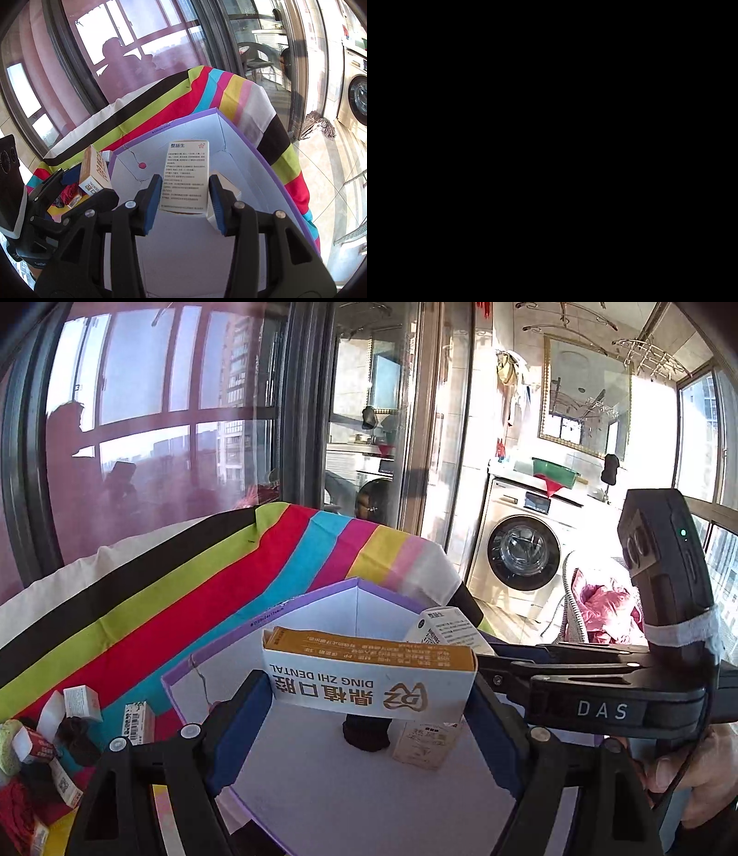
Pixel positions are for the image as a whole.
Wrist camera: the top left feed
The white medicine box at (x=186, y=176) is approximately 3.9 centimeters in width.
Looking through the camera, the white medicine box at (x=186, y=176) is about 11.4 centimeters away.
